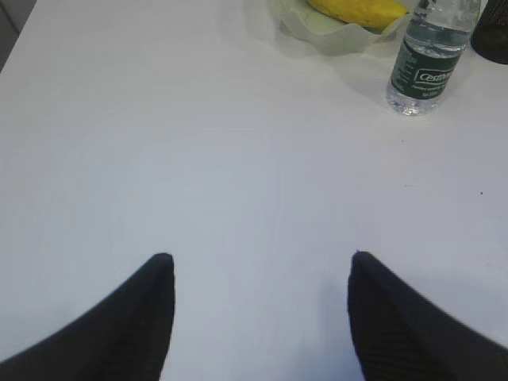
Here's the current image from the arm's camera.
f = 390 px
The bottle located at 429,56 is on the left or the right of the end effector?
right
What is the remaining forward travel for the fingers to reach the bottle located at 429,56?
30.8 cm
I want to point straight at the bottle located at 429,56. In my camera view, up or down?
up
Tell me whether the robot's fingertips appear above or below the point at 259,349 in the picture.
above
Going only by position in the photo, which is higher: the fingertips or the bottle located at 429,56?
the bottle located at 429,56
